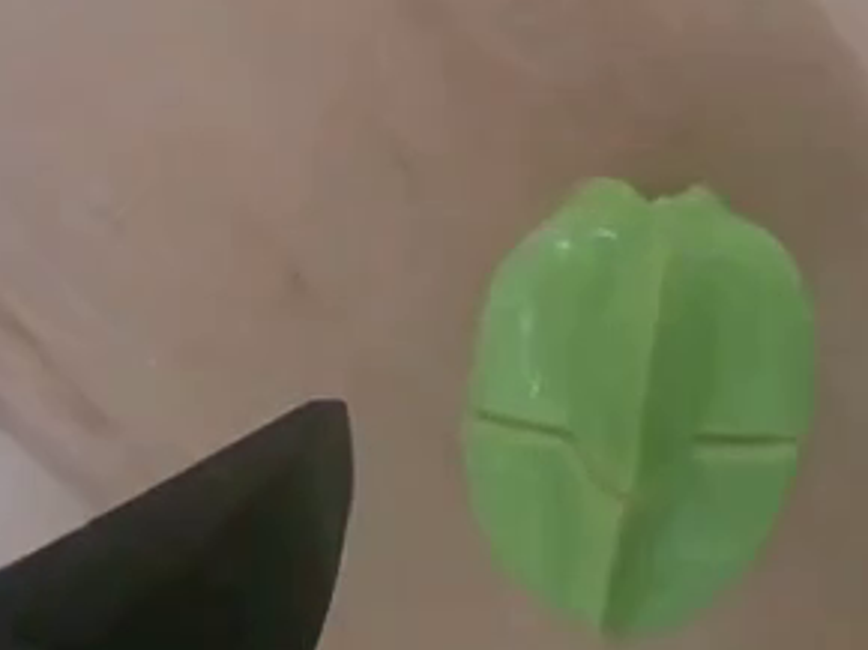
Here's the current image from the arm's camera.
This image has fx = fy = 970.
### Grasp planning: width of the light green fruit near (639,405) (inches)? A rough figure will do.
2 in or so.

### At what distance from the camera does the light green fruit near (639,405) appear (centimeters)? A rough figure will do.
About 13 cm from the camera.

